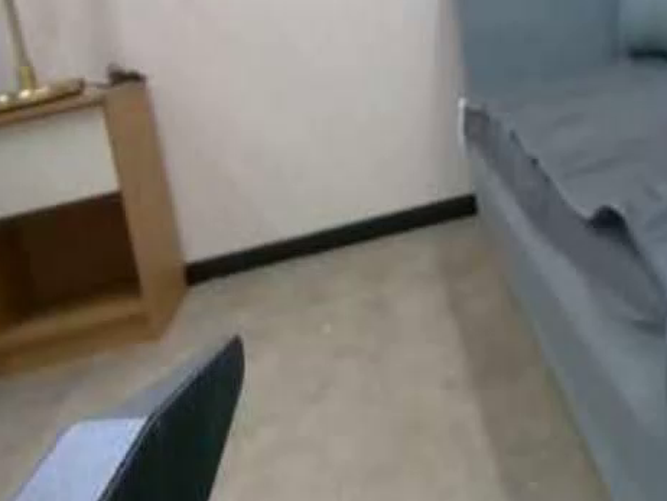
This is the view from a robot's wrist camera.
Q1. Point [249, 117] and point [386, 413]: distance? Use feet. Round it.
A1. 3 feet

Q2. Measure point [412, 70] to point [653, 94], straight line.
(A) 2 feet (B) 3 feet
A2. (B)

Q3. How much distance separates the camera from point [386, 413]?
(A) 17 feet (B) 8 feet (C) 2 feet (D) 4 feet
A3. (D)

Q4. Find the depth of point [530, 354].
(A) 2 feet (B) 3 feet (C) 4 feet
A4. (C)

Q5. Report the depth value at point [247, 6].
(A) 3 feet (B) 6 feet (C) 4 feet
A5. (B)

